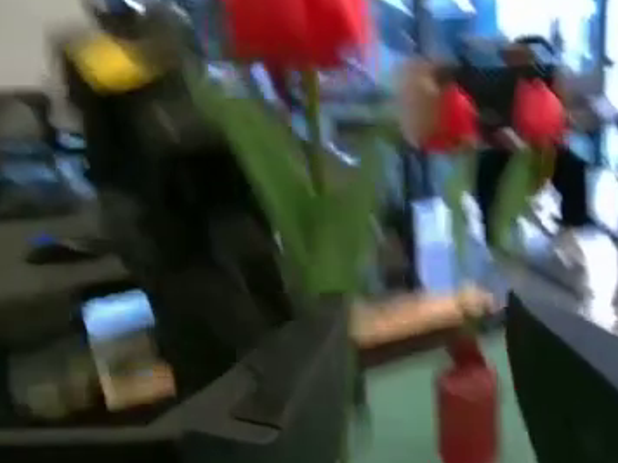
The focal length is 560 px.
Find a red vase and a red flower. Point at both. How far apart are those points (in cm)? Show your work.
Red vase: at (469, 380), depth ~ 48.5 cm
Red flower: at (539, 110), depth ~ 44.1 cm
Difference in the image plane ~ 23.0 cm
Depth difference = 48.5 - 44.1 = 4.4 cm
Straight-line distance = sqrt(difference in the image plane**2 + depth difference**2) = sqrt(23.0**2 + 4.4**2) = 23.4 cm
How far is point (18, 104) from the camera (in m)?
1.88
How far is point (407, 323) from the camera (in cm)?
73.9
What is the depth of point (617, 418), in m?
0.07
